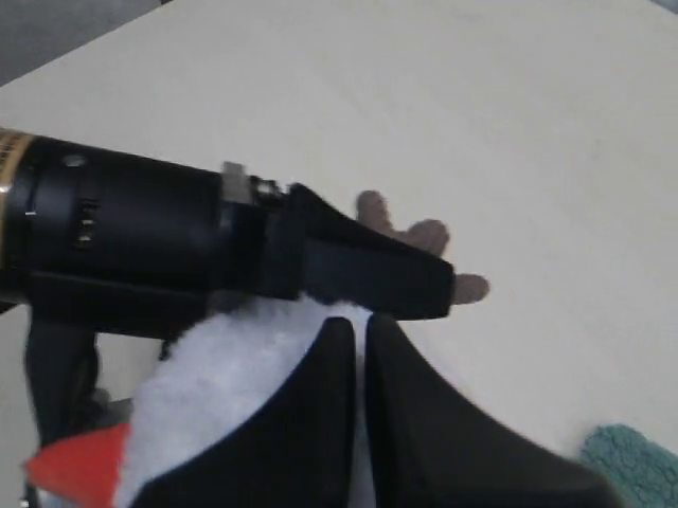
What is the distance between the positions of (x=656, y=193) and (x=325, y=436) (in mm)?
359

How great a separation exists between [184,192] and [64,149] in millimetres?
34

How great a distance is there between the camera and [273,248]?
0.139m

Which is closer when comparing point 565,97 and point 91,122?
point 565,97

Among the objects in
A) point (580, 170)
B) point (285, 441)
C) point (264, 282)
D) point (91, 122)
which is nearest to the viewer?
point (285, 441)

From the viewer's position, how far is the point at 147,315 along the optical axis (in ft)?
0.510

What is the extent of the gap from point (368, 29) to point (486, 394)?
0.350 metres

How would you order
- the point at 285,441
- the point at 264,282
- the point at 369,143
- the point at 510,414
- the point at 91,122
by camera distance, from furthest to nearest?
the point at 91,122, the point at 369,143, the point at 510,414, the point at 264,282, the point at 285,441

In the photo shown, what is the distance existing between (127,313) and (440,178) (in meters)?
0.278

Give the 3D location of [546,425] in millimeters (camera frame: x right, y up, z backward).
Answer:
(113, -104, -285)

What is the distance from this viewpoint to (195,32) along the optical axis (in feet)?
1.754

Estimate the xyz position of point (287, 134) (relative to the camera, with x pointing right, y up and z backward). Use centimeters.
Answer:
(-4.2, 8.2, -43.5)

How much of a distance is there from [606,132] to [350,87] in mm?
206

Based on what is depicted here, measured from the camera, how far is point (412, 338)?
0.324 metres

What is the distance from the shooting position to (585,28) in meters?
0.450

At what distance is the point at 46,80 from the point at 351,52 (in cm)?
30.6

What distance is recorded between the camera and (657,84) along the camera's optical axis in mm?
403

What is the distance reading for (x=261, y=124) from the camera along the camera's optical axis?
0.447m

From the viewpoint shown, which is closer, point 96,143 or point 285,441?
point 285,441

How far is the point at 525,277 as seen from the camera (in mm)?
333

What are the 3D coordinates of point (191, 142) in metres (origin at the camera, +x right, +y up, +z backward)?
(-0.125, 0.078, -0.447)

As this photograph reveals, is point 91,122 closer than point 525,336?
No

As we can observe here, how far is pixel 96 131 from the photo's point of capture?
18.56 inches
